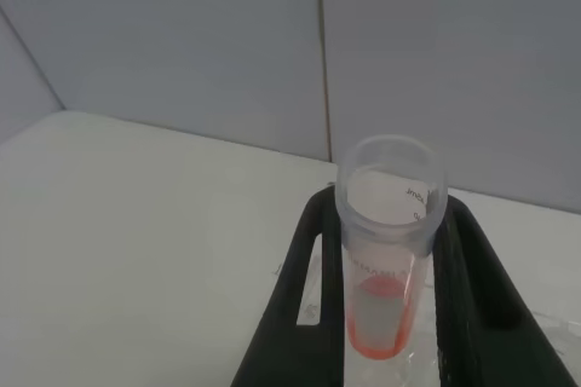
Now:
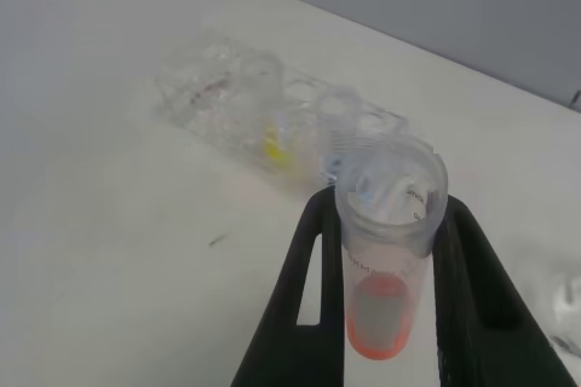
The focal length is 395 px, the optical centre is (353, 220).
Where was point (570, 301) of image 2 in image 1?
out of view
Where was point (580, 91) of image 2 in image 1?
out of view
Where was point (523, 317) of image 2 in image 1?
on the gripper
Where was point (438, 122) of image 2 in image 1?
out of view
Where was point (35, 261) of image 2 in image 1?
out of view
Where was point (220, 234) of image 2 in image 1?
out of view
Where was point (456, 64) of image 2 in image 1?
out of view
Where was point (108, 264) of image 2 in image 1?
out of view
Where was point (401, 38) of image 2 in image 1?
[499, 194]
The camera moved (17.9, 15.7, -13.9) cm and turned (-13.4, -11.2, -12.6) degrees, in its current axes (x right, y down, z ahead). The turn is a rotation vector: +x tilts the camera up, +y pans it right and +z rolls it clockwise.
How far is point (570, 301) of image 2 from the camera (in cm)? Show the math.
Match in image 1: out of view, so can't triangulate
Depth by eye ≈ 31.4 cm
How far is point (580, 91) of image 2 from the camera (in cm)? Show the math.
Match in image 1: out of view, so can't triangulate
Depth by eye ≈ 40.9 cm
